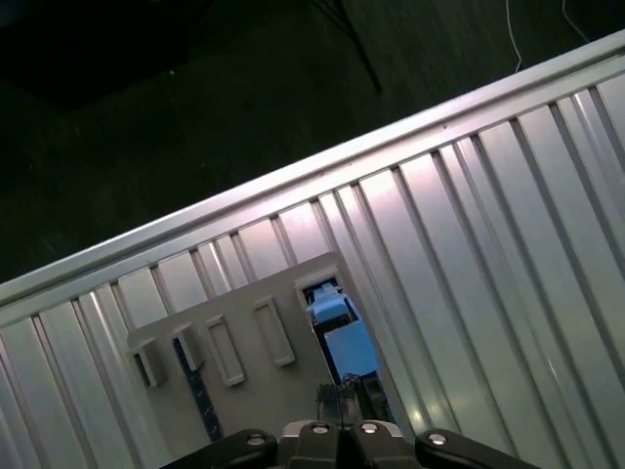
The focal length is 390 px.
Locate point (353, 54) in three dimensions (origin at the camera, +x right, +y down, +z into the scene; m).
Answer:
(0.122, -0.557, 1.161)

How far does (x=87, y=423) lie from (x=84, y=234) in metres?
0.938

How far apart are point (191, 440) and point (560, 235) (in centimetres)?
37.9

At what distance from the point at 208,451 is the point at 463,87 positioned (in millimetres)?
1272

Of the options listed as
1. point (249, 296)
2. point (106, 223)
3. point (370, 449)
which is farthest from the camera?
point (106, 223)

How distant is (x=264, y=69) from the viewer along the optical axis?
1.158m

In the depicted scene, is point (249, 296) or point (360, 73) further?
point (360, 73)

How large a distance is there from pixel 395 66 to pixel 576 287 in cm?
99.5

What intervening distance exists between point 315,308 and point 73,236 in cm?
117.9

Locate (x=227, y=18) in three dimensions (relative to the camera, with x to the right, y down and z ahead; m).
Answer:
(-0.261, -0.671, 1.165)

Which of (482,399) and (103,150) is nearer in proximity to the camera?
(482,399)

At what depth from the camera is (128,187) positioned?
1139mm

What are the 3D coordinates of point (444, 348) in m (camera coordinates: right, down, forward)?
(0.119, 0.099, 0.348)

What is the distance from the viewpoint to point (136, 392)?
34.6cm

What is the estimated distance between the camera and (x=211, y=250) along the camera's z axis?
351mm

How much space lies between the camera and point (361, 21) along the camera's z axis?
3.860 feet

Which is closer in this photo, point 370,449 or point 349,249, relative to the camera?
point 370,449

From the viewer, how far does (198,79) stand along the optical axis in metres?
1.155

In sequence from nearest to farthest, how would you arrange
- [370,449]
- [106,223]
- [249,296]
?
1. [370,449]
2. [249,296]
3. [106,223]

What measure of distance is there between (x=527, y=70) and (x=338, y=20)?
0.922 m

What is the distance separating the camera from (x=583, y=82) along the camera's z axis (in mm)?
353

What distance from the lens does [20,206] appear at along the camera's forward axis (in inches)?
45.03

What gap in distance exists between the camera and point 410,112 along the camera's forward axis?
1.155 m
